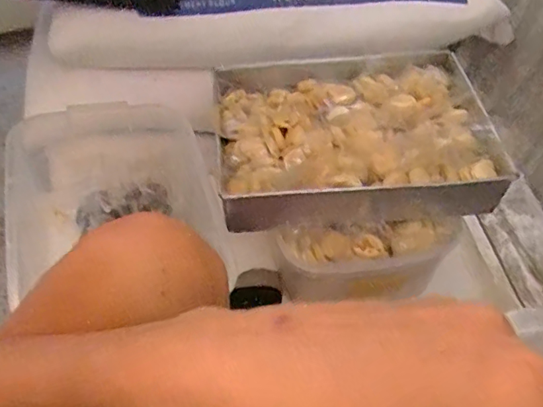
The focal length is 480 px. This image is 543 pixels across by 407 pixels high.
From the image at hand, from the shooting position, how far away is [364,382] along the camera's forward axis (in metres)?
0.13

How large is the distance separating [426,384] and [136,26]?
2.218ft

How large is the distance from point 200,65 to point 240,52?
0.07 m

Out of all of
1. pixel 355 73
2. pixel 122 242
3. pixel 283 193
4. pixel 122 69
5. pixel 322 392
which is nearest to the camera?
pixel 322 392

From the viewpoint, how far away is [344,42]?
742 mm

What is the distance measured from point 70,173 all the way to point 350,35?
476 millimetres

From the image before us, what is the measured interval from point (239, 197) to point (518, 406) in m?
0.42

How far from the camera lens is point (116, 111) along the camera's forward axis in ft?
2.15

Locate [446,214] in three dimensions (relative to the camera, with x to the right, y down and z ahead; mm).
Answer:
(208, 13, 585)

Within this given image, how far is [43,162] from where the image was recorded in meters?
0.69

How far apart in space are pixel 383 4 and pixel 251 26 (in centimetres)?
20.1

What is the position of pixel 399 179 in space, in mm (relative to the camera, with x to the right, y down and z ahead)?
(142, -27, 544)

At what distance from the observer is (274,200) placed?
0.54 metres

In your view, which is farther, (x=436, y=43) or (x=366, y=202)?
(x=436, y=43)

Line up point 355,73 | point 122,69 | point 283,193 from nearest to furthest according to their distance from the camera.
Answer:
1. point 283,193
2. point 355,73
3. point 122,69

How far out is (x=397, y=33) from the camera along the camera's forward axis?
0.76 meters

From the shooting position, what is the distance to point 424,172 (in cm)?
55.9

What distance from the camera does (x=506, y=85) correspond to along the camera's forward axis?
0.85m

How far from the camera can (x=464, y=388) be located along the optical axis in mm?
128

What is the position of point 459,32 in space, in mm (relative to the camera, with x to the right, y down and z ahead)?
(294, -269, 775)

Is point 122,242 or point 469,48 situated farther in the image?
point 469,48

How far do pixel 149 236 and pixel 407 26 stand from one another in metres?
0.64

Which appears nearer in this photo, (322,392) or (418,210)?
(322,392)
